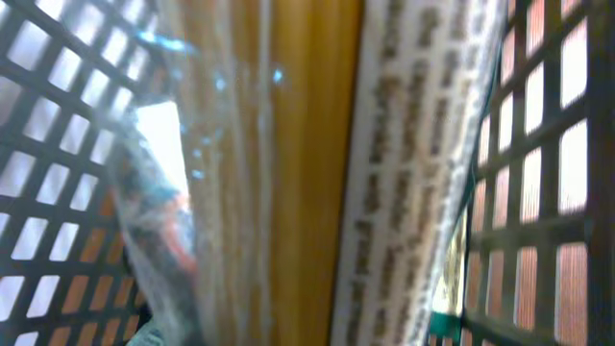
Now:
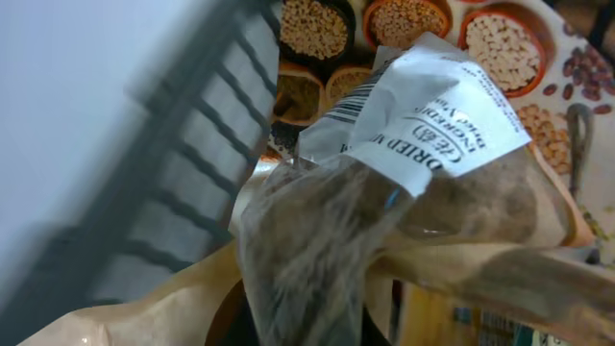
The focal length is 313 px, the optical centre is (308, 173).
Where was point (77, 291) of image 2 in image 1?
out of view
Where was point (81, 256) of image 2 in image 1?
out of view
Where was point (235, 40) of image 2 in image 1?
out of view
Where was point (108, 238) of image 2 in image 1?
out of view
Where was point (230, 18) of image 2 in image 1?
out of view
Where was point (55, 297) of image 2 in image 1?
out of view
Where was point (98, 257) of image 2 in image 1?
out of view
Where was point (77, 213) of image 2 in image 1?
out of view
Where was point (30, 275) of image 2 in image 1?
out of view
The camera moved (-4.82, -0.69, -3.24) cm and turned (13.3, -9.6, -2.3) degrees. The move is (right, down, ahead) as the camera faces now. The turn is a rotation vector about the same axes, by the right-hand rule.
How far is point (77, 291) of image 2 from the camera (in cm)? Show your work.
Match in image 1: out of view, so can't triangulate
Depth ≈ 16.8 cm
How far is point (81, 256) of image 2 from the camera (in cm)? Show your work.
Match in image 1: out of view, so can't triangulate
Depth ≈ 16.9 cm
